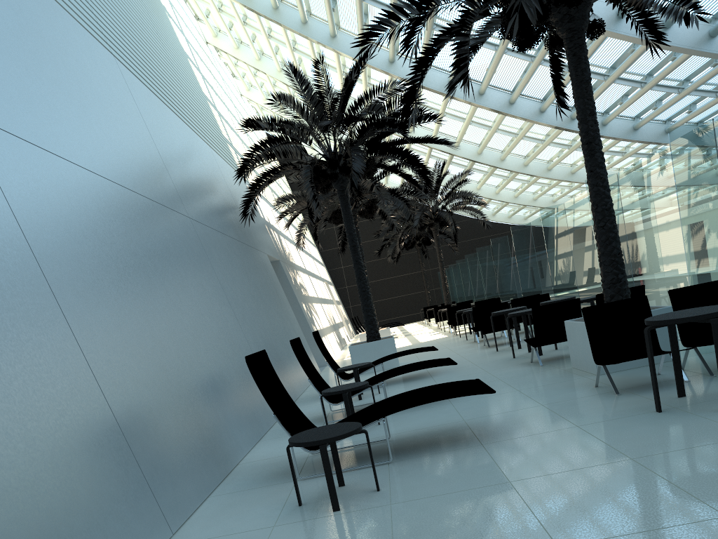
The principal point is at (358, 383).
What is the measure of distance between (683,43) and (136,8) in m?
11.2

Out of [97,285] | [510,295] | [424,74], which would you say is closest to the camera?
[97,285]

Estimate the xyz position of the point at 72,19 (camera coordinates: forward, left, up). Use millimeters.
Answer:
(7673, 3595, 4565)

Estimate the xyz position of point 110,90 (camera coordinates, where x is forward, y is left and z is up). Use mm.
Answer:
(7957, 3235, 3813)

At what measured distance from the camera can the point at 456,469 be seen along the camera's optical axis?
184 inches

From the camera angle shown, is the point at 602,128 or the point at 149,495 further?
the point at 602,128

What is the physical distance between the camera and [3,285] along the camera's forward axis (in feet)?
12.4

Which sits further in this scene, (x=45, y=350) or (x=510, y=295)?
(x=510, y=295)

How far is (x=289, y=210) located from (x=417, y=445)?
45.0 ft

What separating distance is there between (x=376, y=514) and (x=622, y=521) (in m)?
1.54

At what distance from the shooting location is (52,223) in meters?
4.77

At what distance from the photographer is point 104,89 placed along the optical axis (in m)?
7.72

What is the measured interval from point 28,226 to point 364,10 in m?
15.6

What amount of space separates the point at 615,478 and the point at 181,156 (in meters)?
9.33

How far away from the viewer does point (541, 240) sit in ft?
48.3

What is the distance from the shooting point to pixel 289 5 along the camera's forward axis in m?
18.5

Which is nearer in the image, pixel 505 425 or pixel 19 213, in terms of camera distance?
pixel 19 213

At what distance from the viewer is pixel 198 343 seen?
276 inches

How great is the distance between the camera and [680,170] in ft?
23.1

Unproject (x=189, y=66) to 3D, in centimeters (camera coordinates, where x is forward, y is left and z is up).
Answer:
(1649, 457, 854)

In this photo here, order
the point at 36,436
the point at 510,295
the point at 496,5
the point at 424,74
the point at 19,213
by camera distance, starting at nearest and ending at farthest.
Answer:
the point at 36,436 → the point at 19,213 → the point at 424,74 → the point at 496,5 → the point at 510,295

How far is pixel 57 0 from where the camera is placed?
7.41 m

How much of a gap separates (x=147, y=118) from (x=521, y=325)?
1181cm
